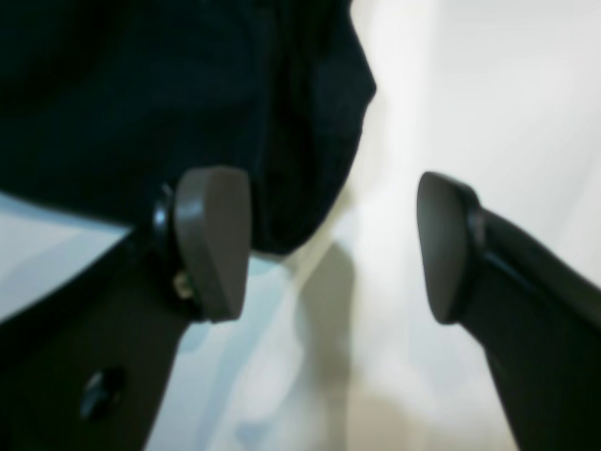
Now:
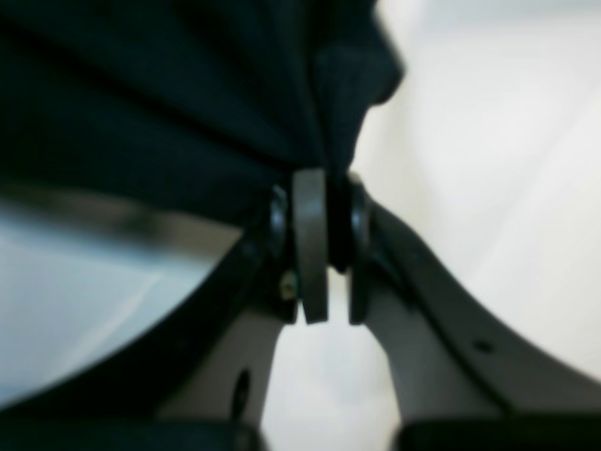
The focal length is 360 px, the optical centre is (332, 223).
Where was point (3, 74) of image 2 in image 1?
[8, 57]
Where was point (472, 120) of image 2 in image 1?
[543, 40]
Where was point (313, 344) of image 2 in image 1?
[392, 330]
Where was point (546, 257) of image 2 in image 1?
out of view
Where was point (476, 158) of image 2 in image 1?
[554, 85]
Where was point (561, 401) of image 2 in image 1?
on the gripper
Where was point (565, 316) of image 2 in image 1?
out of view
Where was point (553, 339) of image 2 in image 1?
out of view
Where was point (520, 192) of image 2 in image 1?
out of view
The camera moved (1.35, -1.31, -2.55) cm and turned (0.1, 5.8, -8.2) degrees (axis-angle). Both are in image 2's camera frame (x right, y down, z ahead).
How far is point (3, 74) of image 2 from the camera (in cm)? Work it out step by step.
Match in image 1: (8, 57)
Lens distortion: small
With the camera's turn undone = (8, 57) rotated by (-0.1, -5.8, 8.2) degrees = (-33, -11)
Parallax in y = -11 - 74 = -85 px
Pixels from centre = -11 - 223 = -234 px
Depth = (focal length * move down - pixels from centre * move ahead) / parallax = (360 * (-1.31) - (-234) * (-2.55)) / (-85) = (-471.6 - 596.7) / (-85) = -1068.3 / (-85) = 12.6 cm
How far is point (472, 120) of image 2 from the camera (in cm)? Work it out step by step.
Match in image 1: (543, 40)
Lens distortion: small
With the camera's turn undone = (543, 40) rotated by (-0.1, -5.8, 8.2) degrees = (519, 78)
Parallax in x = 519 - 472 = 47 px
Pixels from centre = 519 - 332 = 187 px
Depth = (focal length * move right - pixels from centre * move ahead) / parallax = (360 * 1.35 - 187 * (-2.55)) / 47 = (486 - (-476.85)) / 47 = 962.85 / 47 = 20.5 cm
